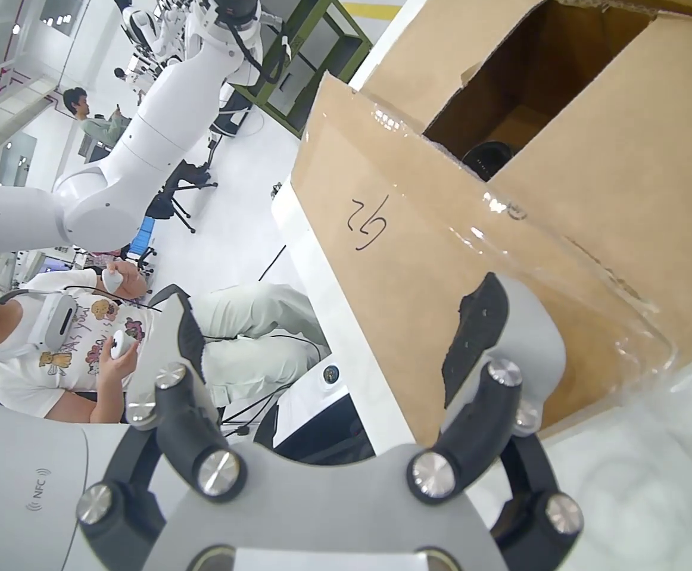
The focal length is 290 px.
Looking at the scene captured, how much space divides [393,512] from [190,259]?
126.43 inches

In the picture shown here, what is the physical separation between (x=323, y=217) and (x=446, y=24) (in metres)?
0.183

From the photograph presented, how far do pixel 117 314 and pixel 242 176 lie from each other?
6.519 ft

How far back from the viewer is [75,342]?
2.328ft

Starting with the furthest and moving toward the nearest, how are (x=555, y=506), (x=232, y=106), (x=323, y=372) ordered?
1. (x=232, y=106)
2. (x=323, y=372)
3. (x=555, y=506)

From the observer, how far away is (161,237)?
3.807m

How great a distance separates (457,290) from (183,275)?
3194 millimetres

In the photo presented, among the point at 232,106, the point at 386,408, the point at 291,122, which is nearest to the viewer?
the point at 386,408

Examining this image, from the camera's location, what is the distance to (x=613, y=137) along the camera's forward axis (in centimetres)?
12.0

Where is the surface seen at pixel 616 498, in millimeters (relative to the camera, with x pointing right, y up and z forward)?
(206, -162, 198)

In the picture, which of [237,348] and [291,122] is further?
[291,122]

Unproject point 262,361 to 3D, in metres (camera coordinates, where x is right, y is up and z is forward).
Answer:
(-0.258, -0.228, 0.841)

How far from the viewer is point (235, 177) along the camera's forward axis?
101.83 inches

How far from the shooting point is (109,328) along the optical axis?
2.557ft

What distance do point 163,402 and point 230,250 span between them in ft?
7.752

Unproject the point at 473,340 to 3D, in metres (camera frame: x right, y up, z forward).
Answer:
(0.039, -0.018, 0.089)

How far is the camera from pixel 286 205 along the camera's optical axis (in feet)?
2.116

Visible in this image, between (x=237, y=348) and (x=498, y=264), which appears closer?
(x=498, y=264)

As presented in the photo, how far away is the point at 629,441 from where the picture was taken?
20.1cm

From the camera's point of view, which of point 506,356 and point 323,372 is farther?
point 323,372

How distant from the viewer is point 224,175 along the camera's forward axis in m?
2.784

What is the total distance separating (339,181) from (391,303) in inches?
4.98

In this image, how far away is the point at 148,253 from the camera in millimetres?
3759
